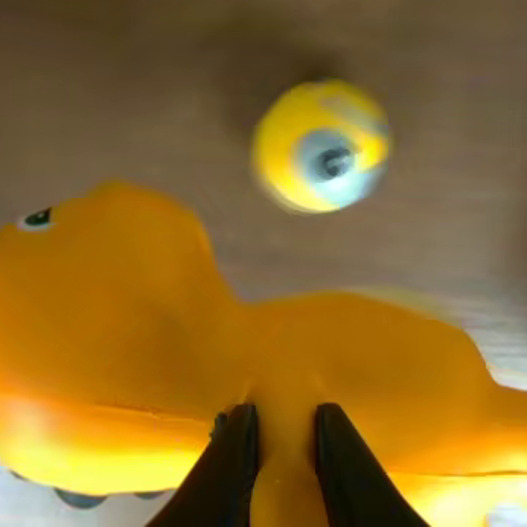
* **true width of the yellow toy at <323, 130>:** 0.059 m.
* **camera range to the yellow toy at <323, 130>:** 0.199 m.
